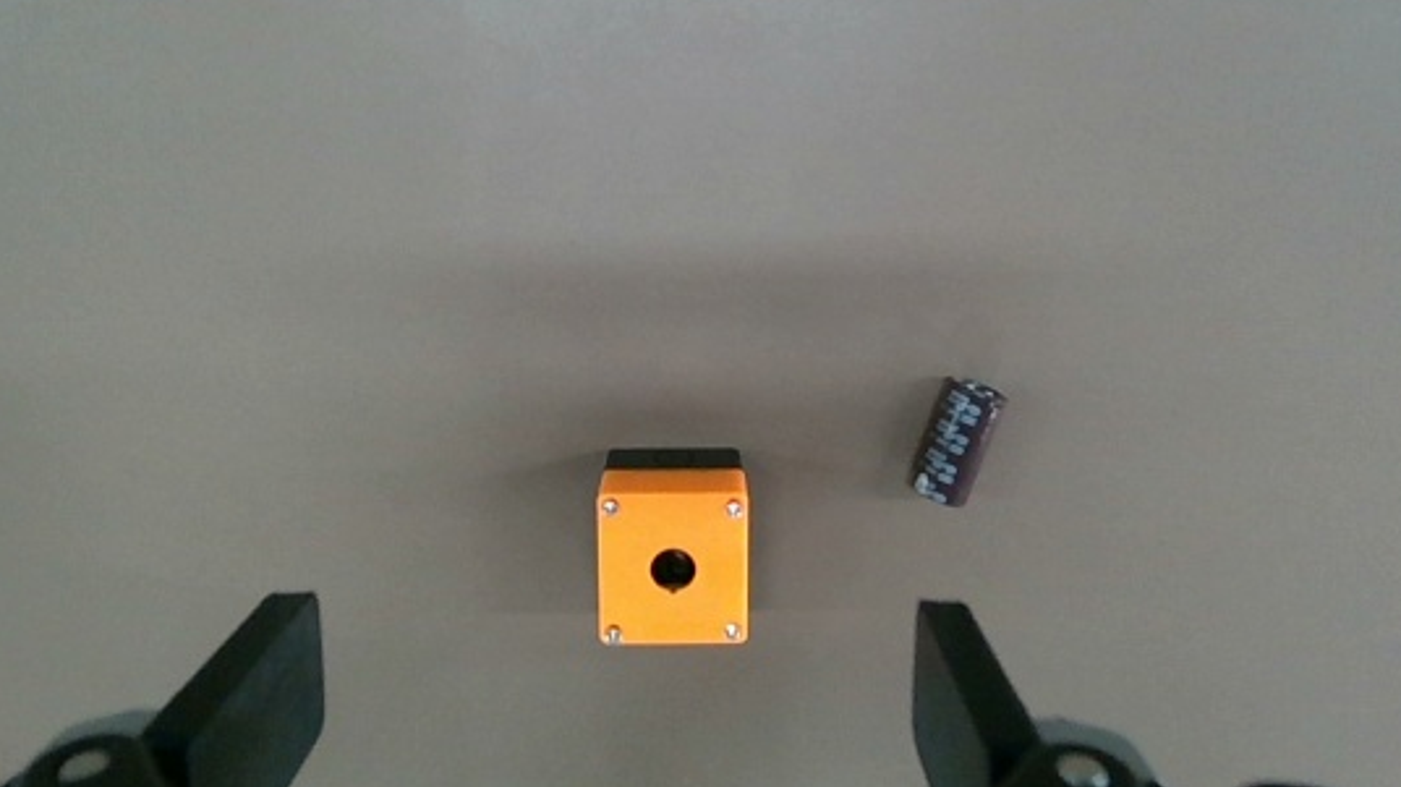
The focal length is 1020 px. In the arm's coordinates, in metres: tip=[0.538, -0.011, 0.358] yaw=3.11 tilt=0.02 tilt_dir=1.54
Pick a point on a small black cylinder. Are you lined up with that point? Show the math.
Small black cylinder: at (955, 443)
Going straight down, the gripper lands at: (666, 276)
Offset right in the picture ≈ 0.147 m
Offset up in the picture ≈ -0.084 m
Picture right, in the arm's axes = (cos(yaw), sin(yaw)) = (cos(3.11), sin(3.11)) = (-1.000, 0.032)
Picture up, in the arm's axes = (-sin(yaw), cos(yaw)) = (-0.032, -1.000)
Move = offset right × picture right + offset up × picture up = 0.147 × (-1.000, 0.032) + (-0.084) × (-0.032, -1.000) = (-0.144, 0.089) m
Target = tip + move = (0.538, -0.011) + (-0.144, 0.089) = (0.394, 0.078) m
Length of the move = √((-0.144)² + 0.089²) = 0.169 m
Lined up (within 0.02 m)? 0.169 ≥ 0.02, so no
